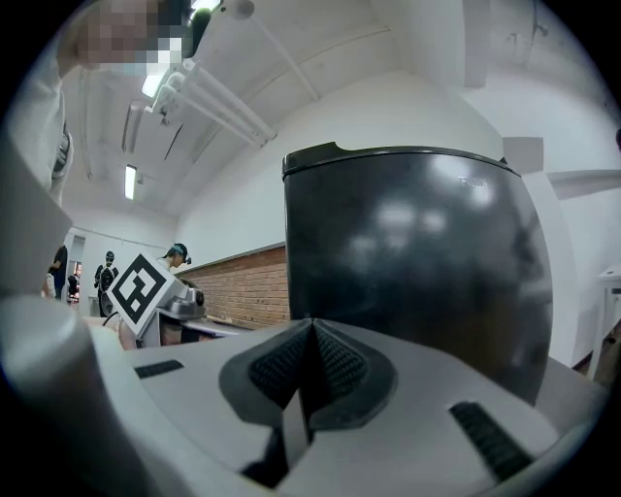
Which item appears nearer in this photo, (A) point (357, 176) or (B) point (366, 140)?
(A) point (357, 176)

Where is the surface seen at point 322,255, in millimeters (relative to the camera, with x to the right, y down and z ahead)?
(7, 7, 123)

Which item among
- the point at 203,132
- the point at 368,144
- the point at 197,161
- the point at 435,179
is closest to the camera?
the point at 435,179

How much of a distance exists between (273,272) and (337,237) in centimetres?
127.6

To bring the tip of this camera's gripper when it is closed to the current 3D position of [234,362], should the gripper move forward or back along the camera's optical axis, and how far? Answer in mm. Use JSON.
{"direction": "back", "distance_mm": 57}

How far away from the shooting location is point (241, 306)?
1.473 meters

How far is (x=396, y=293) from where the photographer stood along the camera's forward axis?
4.31 inches

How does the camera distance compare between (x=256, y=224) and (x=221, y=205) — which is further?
(x=221, y=205)

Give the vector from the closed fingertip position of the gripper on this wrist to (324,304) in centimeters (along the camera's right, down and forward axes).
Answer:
(1.6, -0.5, 1.2)

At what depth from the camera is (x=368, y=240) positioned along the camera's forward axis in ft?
0.387

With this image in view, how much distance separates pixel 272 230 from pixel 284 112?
5.409 ft

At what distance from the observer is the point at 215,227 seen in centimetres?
183.4

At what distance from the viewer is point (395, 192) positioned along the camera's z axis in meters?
0.118

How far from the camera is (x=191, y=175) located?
7.379 ft

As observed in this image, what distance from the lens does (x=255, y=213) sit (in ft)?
4.588

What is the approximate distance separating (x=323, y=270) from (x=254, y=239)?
1344 millimetres

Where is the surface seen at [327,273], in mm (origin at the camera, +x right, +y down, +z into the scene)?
(11, 22, 121)

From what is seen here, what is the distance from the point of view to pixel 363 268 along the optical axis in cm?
11.7

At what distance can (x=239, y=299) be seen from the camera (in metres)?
1.505

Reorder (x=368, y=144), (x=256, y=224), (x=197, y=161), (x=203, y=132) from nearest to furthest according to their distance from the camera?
(x=368, y=144), (x=256, y=224), (x=203, y=132), (x=197, y=161)

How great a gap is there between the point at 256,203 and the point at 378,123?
4.344 feet

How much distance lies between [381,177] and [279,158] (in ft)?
5.219

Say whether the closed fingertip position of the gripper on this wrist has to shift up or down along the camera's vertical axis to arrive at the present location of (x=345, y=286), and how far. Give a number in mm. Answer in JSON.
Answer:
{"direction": "up", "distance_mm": 20}

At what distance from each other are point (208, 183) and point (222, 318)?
256.4 centimetres

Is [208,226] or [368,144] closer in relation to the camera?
[368,144]

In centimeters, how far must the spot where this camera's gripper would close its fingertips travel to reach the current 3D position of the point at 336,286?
3.5

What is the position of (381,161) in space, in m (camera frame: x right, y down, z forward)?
(0.065, -0.082, 0.121)
